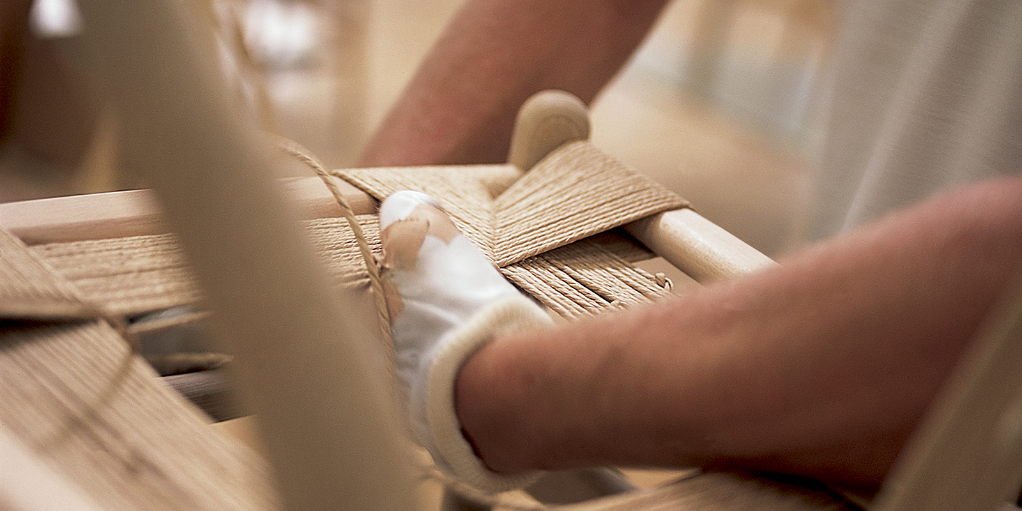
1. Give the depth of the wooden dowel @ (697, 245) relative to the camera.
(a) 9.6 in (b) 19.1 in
b
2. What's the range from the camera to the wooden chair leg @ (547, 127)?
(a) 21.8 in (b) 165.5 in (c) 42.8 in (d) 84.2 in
a
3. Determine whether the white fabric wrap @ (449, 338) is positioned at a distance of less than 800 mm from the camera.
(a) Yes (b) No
a
